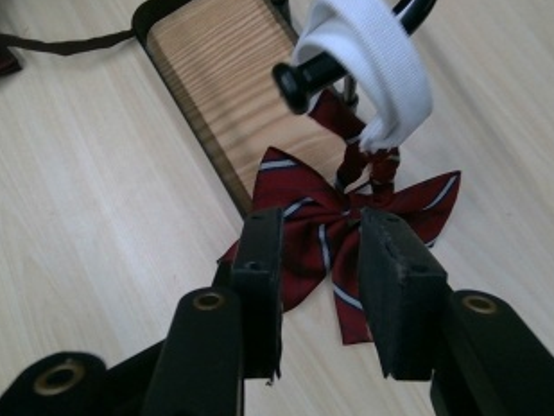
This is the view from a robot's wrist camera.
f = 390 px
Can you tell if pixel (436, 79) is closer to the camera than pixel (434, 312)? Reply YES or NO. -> NO
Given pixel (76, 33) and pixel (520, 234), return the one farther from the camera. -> pixel (76, 33)
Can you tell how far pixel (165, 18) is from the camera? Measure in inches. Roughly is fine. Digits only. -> 12
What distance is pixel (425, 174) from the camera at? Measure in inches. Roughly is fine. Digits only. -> 11
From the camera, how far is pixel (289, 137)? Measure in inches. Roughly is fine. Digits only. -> 11
